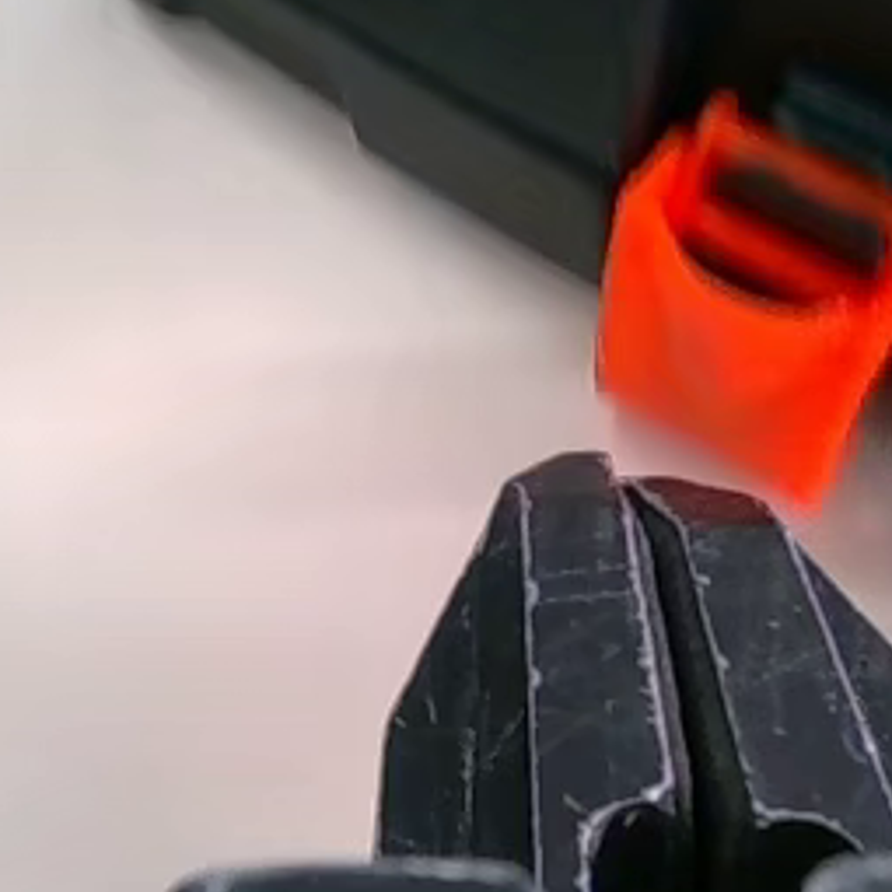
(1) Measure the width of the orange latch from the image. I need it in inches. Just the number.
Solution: 1.2
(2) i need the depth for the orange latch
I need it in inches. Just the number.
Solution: 5.4
